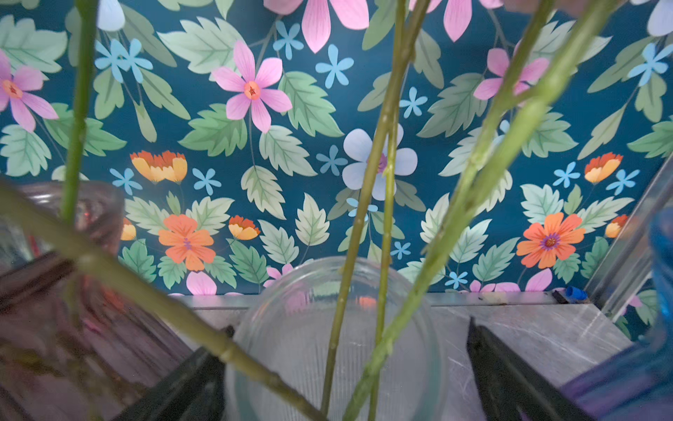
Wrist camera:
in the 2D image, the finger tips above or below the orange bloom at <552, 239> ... Below.
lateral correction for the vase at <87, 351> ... Left.
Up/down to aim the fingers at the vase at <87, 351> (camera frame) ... Down.
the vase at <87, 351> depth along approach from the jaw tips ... 0.009 metres.
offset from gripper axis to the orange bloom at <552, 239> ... 0.277 metres right; 0.099 metres down.
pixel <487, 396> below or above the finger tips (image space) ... Below.
